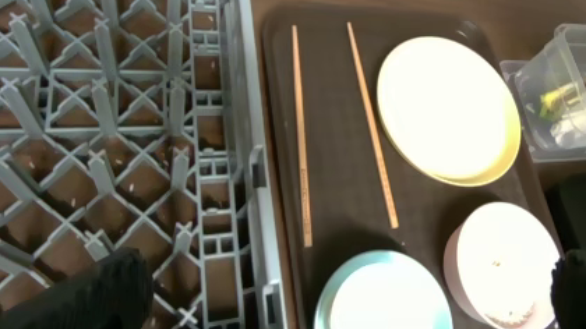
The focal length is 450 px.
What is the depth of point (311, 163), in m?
0.45
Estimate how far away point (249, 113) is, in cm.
34.4
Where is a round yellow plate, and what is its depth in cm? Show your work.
Position in the image: (447, 108)
Edges: (389, 54), (506, 170)
Size in pixels = √((506 - 389)² + (170 - 54)²) = 165 px
Real size ≈ 18.6 cm
Distance = focal length × real size / size in pixels = 450 × 18.6 / 165 = 50.7 cm
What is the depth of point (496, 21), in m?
0.64
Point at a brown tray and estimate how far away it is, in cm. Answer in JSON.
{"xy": [434, 205], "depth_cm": 47.4}
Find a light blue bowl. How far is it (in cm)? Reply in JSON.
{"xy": [441, 310], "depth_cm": 38.4}
